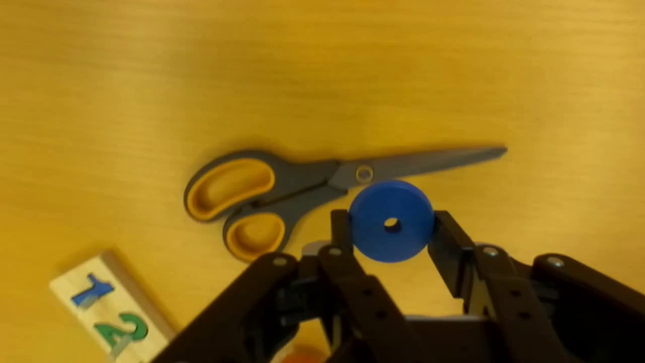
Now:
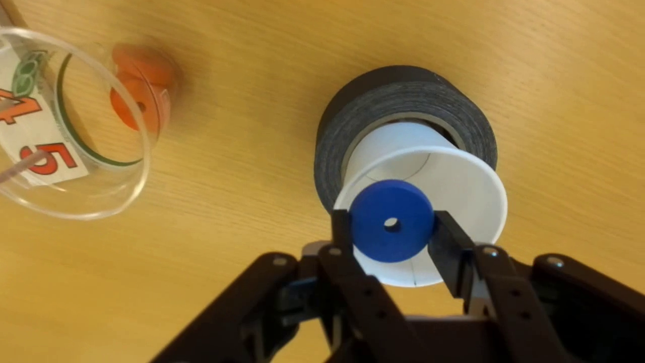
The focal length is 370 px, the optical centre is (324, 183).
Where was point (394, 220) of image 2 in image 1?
moved
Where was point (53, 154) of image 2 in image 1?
out of view
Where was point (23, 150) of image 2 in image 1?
out of view
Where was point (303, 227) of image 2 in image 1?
out of view
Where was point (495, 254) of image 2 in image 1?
on the gripper
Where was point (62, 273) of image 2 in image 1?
out of view
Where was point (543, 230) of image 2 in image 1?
out of view
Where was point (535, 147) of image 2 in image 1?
out of view
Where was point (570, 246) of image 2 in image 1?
out of view
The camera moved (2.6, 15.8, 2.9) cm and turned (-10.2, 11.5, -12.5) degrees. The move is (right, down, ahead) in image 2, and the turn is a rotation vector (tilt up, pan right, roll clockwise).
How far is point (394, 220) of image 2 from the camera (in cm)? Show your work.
In image 1: it moved, so can't triangulate
Depth ≈ 17.1 cm
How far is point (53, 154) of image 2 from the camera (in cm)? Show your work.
In image 1: out of view, so can't triangulate
Depth ≈ 28.6 cm
